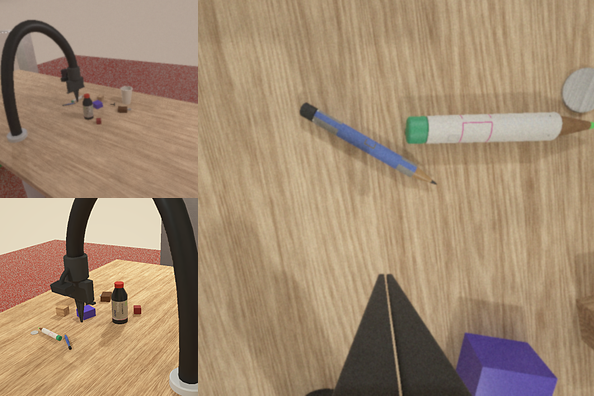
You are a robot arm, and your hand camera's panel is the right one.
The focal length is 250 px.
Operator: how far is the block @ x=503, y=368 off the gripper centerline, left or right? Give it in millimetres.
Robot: Right by 71 millimetres
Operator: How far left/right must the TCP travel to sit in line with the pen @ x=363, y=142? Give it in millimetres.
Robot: Left by 12 millimetres
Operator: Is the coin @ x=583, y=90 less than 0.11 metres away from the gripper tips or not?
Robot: No
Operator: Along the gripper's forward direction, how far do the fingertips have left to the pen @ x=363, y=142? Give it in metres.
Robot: 0.027 metres
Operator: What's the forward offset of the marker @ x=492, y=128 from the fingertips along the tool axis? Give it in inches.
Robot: 0.7 inches
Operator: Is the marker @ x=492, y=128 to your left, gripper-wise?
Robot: No
